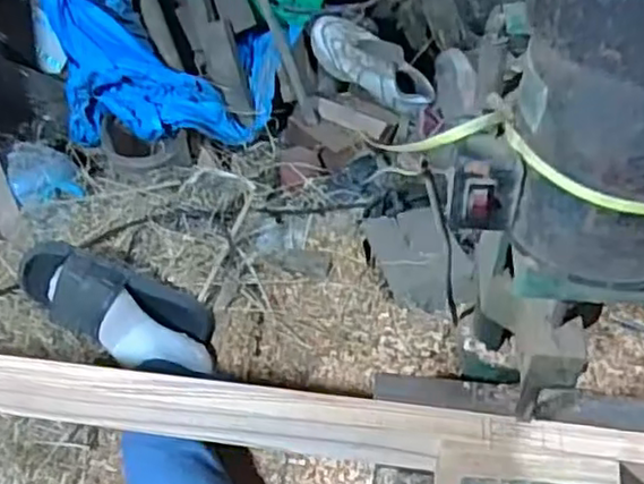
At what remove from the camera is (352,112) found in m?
1.311

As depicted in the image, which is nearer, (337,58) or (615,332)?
(615,332)

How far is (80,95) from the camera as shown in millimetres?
1232

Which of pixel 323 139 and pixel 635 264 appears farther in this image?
pixel 323 139

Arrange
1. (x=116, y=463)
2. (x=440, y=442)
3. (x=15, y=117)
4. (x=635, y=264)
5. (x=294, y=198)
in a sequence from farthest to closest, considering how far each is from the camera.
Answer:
(x=15, y=117) > (x=294, y=198) > (x=116, y=463) > (x=440, y=442) > (x=635, y=264)

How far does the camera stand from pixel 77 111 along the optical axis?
1243mm

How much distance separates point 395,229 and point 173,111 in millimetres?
430

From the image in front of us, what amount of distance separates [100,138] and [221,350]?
47.1 centimetres

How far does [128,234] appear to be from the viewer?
3.719ft

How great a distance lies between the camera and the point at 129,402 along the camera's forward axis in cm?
73.2

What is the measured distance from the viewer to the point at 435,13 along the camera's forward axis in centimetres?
137.3

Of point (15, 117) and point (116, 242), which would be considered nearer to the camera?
point (116, 242)

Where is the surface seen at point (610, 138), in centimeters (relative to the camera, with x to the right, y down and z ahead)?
(14.4, -5.2, 37.4)

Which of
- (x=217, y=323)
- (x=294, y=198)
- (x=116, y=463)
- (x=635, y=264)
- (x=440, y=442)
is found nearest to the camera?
(x=635, y=264)

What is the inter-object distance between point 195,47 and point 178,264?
46.9cm

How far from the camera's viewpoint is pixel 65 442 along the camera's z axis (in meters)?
0.949

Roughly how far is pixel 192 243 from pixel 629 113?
2.709ft

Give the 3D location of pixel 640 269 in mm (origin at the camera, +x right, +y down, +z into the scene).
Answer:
(184, 16, 438)

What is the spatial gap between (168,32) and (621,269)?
111.8cm

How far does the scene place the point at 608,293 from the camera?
45.0 centimetres

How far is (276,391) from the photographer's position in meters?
0.746

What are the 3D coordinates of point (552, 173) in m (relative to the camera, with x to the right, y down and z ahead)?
(0.128, -0.038, 0.414)

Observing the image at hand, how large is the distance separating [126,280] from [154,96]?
371 millimetres
